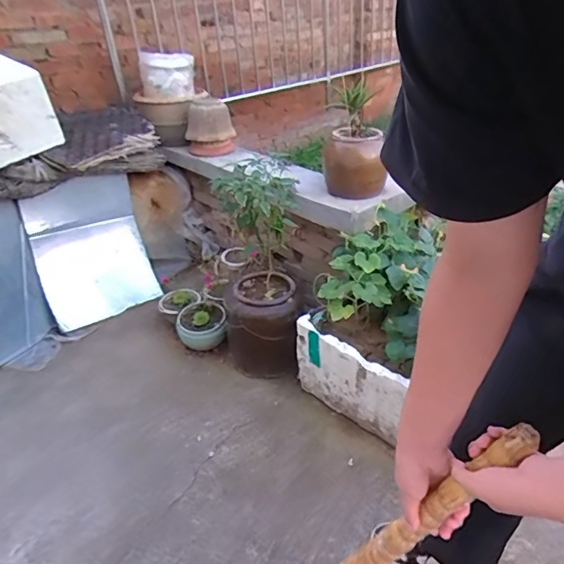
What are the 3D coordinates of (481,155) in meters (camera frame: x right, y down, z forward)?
(0.145, -0.092, 0.333)

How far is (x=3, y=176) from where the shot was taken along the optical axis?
1.532m

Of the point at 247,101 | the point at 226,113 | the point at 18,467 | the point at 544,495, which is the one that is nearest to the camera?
the point at 544,495

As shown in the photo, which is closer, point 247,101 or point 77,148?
point 77,148

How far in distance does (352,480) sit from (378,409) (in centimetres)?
20.0

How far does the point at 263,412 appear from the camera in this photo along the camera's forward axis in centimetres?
145.7

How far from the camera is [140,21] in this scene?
2096 millimetres

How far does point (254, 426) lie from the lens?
141.1cm

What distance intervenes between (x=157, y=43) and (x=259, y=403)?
5.711 feet

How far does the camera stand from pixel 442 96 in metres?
0.321

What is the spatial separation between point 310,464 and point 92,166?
4.105 feet

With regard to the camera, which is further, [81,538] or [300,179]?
[300,179]

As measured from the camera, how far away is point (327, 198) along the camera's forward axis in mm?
1686

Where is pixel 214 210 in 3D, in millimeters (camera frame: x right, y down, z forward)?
(-316, -337, 2189)

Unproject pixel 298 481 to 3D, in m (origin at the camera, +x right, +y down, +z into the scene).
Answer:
(0.045, 0.543, 1.264)

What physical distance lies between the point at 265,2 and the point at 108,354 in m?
1.981

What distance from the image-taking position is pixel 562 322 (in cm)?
57.9

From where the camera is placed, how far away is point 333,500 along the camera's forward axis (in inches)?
47.55

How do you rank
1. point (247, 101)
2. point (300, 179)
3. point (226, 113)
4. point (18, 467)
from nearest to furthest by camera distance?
point (18, 467)
point (300, 179)
point (226, 113)
point (247, 101)

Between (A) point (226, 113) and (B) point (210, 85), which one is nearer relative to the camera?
(A) point (226, 113)

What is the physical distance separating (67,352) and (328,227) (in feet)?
3.429

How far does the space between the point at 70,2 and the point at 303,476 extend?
192.0 centimetres

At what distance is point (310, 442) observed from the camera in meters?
1.362
